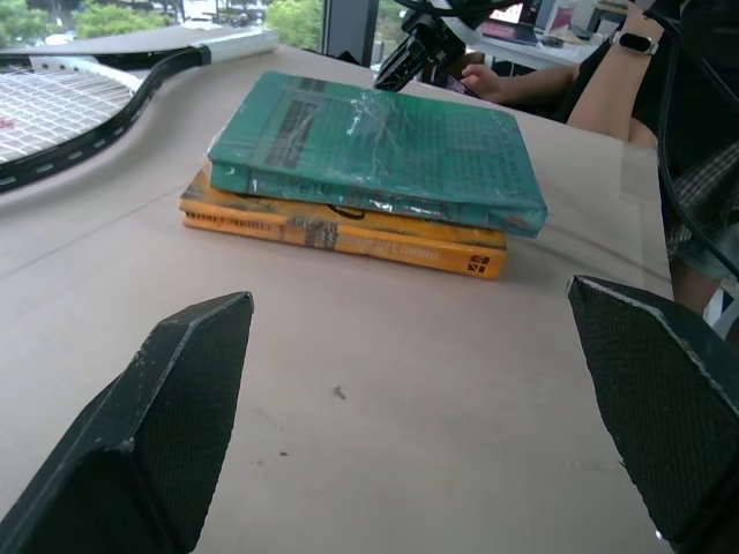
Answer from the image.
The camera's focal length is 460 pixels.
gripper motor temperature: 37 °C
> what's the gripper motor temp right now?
37 °C
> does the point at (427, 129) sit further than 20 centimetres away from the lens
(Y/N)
Y
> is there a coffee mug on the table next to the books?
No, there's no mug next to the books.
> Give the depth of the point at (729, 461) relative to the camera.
approximately 5.6 centimetres
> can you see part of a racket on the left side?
Yes, part of one.
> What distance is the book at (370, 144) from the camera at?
approximately 32.4 centimetres
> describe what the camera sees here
Two black gripper fingers face a teal book stacked on an orange one on a pale table, with part of a racket on the left and people by a window in the background.
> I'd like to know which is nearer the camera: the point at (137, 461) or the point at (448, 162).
the point at (137, 461)
